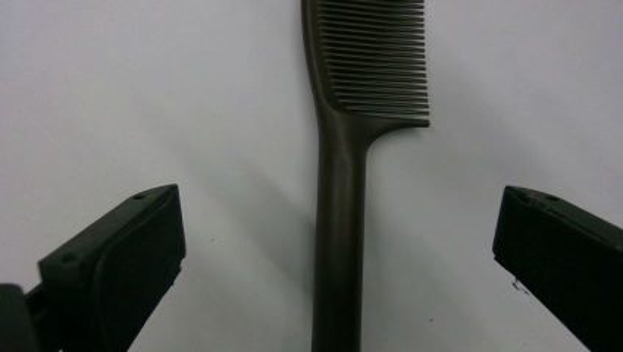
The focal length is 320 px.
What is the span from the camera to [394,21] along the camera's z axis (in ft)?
0.426

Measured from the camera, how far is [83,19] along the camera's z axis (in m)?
0.132

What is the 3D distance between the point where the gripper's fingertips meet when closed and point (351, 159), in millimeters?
16

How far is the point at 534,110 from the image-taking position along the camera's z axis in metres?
0.139

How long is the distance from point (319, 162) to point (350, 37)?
0.168 ft

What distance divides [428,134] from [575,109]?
0.220 ft

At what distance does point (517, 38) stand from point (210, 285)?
169 mm

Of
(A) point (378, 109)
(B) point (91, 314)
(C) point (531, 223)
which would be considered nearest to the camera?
(B) point (91, 314)

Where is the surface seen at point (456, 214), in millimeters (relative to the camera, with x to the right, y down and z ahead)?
(63, 17, 137)

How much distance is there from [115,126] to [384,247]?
0.124m

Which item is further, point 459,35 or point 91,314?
point 459,35

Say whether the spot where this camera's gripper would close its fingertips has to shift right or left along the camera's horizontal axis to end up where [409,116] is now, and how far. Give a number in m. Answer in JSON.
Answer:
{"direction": "right", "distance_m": 0.031}

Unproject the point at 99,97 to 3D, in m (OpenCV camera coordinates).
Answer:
(-0.088, -0.032, 0.132)

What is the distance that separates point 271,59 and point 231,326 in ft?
0.373

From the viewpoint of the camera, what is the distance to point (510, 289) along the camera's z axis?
138mm

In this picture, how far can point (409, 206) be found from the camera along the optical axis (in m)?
0.136

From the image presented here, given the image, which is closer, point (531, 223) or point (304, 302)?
point (531, 223)

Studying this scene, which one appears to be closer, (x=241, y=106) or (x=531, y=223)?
(x=531, y=223)

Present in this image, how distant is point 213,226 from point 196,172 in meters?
0.024

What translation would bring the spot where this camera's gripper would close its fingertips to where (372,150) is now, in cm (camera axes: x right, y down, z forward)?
(1.7, -1.7, 2.4)

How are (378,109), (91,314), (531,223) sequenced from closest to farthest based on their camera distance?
1. (91,314)
2. (531,223)
3. (378,109)

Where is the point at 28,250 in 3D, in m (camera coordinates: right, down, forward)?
(-0.116, 0.031, 0.130)

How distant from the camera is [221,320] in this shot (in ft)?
0.438

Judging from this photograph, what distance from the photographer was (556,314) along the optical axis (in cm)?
7.3

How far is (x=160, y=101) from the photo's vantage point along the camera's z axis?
13.3cm

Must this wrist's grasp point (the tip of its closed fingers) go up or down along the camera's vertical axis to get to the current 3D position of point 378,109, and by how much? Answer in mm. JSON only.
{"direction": "up", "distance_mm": 33}

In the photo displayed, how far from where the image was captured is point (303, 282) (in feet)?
0.442
